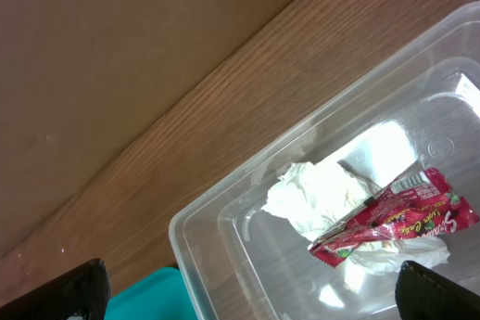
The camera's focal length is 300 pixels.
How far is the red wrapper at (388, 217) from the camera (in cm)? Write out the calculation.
Actual size ≈ 12.4 cm
Edge pixels: (314, 242), (457, 194)
Apparent size = √((457 − 314)² + (242 − 194)²) = 151 px
Depth = focal length × actual size / apparent size = 300 × 12.4 / 151 = 24.6 cm
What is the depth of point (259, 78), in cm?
38.3
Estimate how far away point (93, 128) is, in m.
0.419
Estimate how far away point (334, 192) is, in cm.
29.1
